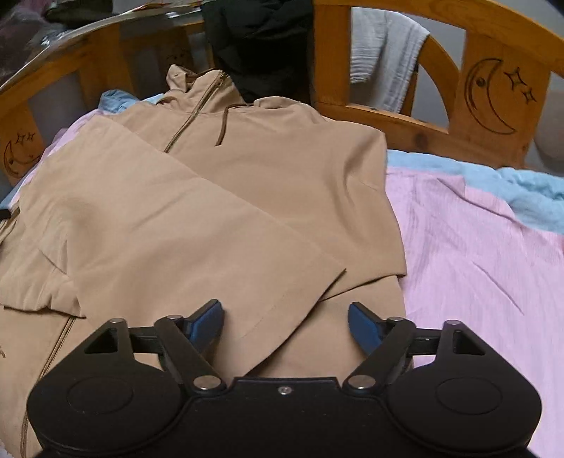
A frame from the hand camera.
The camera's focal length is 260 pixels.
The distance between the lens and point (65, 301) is 148 millimetres.
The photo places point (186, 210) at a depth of 204 millimetres.
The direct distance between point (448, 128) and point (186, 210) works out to 323 millimetres.
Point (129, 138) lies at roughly 300 millimetres from the camera.
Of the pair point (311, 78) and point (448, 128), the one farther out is point (311, 78).
